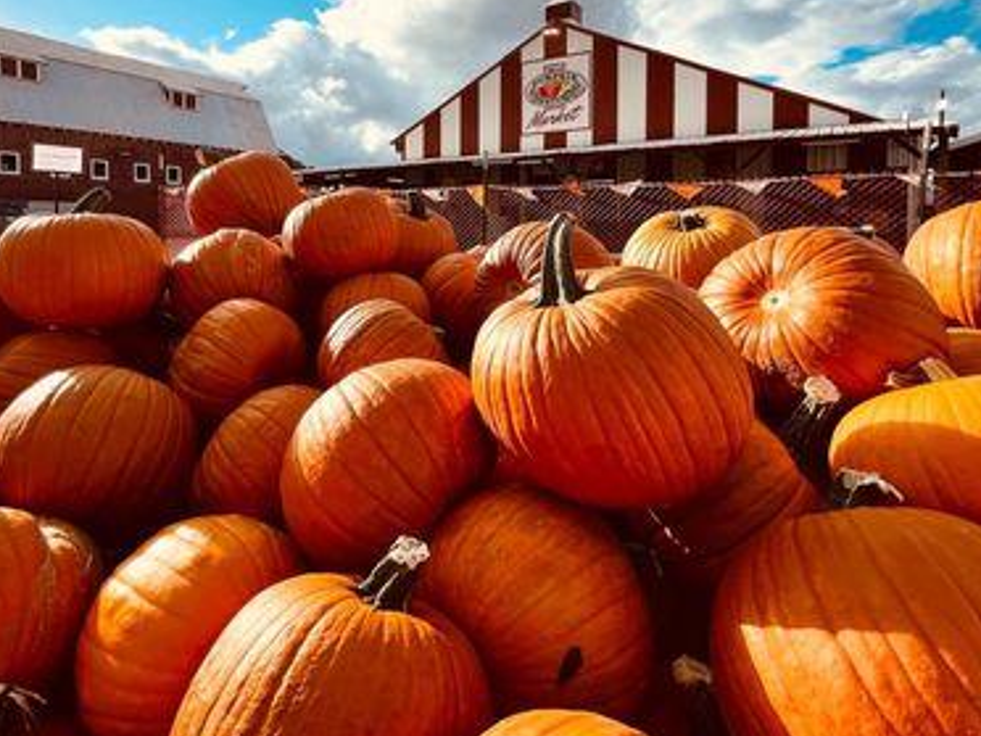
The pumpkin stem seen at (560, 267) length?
That's around 9.4 cm.

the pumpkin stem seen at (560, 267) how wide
My estimate is 3.3 cm.

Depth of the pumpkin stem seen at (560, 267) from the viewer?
Somewhere near 85.1 cm.

